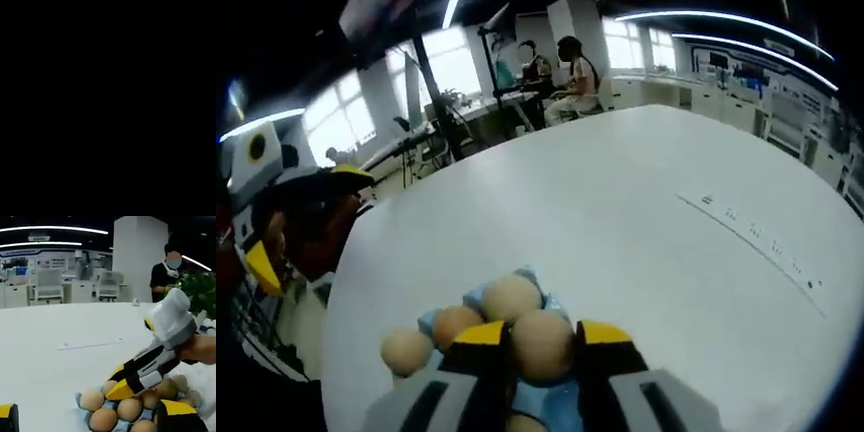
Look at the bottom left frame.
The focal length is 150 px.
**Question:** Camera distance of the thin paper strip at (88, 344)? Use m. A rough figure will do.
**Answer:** The camera is 0.49m from the thin paper strip at (88, 344).

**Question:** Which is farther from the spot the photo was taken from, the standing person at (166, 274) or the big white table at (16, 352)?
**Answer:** the standing person

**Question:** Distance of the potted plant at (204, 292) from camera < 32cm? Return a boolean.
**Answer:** False

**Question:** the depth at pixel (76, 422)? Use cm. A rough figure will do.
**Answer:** It's about 22cm away.

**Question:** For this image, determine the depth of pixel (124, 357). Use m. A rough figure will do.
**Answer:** Depth: 0.44m.

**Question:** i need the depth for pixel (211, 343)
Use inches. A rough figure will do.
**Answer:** Around 8in.

